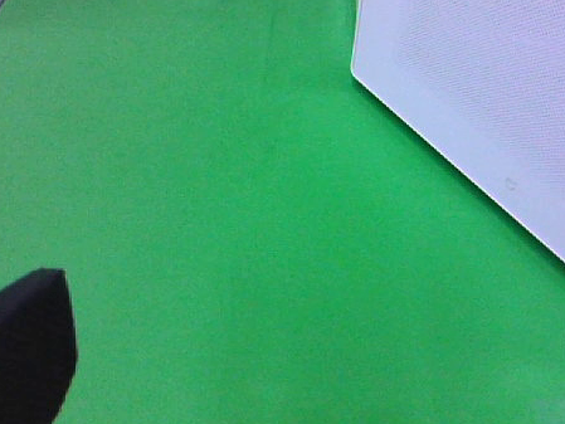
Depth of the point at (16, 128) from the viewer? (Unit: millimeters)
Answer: The point at (16, 128) sits about 510 millimetres away.
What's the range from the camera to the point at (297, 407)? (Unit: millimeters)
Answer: 374 millimetres, roughly.
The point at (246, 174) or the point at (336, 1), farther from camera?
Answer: The farther one is the point at (336, 1).
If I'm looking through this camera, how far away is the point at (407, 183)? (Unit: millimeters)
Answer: About 474 millimetres from the camera.
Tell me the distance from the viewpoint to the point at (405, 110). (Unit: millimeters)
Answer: The point at (405, 110) sits about 497 millimetres away.
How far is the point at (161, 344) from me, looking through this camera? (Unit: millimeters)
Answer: Its depth is about 398 millimetres.
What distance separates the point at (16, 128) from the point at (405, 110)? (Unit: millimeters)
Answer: I get 312 millimetres.
